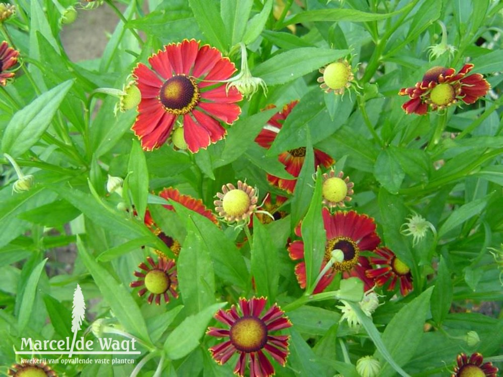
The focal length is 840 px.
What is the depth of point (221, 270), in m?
0.38
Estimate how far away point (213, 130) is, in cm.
38.2
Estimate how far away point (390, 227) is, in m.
0.42
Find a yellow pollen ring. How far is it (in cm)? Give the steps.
Location: (344, 249)
Edge pixels: (331, 239), (353, 266)
Apparent size = sqrt((353 - 331)**2 + (266 - 239)**2) = 35 px
Real size ~ 1.8 cm
Depth = focal length * real size / apparent size = 840 * 1.8 / 35 = 43.2 cm
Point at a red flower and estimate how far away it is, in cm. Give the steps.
Location: (185, 95)
Edge pixels: (144, 149), (219, 51)
Apparent size = sqrt((219 - 144)**2 + (149 - 51)**2) = 123 px
Real size ~ 5.7 cm
Depth = focal length * real size / apparent size = 840 * 5.7 / 123 = 38.9 cm
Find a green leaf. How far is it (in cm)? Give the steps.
Location: (339, 15)
Edge pixels: (283, 22), (410, 7)
Apparent size = sqrt((410 - 283)**2 + (22 - 7)**2) = 128 px
Real size ~ 5.9 cm
Depth = focal length * real size / apparent size = 840 * 5.9 / 128 = 38.7 cm
